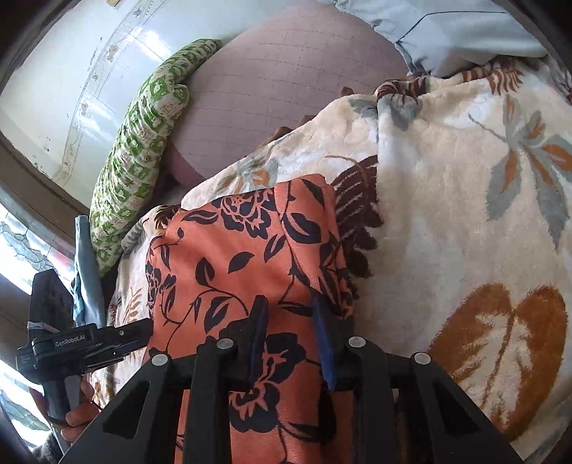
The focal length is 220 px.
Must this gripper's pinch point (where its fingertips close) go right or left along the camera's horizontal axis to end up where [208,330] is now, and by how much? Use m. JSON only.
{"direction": "left", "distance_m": 0.053}

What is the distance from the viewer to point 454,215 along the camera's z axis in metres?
0.12

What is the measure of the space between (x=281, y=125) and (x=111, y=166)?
401 millimetres

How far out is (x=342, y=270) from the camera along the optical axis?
126 millimetres

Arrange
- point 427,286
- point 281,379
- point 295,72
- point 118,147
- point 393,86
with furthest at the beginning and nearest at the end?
point 118,147 → point 295,72 → point 393,86 → point 427,286 → point 281,379

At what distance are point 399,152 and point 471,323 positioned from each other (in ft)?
0.47

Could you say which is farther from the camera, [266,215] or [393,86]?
[393,86]

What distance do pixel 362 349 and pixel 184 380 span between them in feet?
0.23

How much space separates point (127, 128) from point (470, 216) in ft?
1.70

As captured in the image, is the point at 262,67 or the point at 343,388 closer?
the point at 343,388

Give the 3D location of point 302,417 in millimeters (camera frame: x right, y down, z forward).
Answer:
(6, 78, 78)

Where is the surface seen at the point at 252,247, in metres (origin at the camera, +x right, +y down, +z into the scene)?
(-0.025, 0.002, 0.147)

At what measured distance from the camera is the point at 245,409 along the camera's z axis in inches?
3.37

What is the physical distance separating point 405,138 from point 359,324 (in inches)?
6.42

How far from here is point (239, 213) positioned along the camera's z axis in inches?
6.48

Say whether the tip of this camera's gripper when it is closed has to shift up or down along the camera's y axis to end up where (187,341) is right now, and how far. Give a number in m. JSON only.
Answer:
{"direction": "down", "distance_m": 0.028}

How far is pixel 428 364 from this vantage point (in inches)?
2.43

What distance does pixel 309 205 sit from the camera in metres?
0.14

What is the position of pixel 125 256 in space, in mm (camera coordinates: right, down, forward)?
(-452, 32, 481)

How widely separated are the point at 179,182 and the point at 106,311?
44.1 centimetres

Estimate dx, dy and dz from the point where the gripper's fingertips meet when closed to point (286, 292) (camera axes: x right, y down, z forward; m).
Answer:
(-0.003, -0.009, -0.006)

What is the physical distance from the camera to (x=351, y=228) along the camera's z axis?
0.552 feet

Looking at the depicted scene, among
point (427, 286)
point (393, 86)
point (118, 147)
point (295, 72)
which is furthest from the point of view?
point (118, 147)

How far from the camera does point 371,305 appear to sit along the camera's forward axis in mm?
134

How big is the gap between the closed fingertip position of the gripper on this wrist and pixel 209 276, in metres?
0.06

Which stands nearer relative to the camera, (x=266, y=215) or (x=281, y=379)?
(x=281, y=379)

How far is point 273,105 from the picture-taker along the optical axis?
12.14 inches
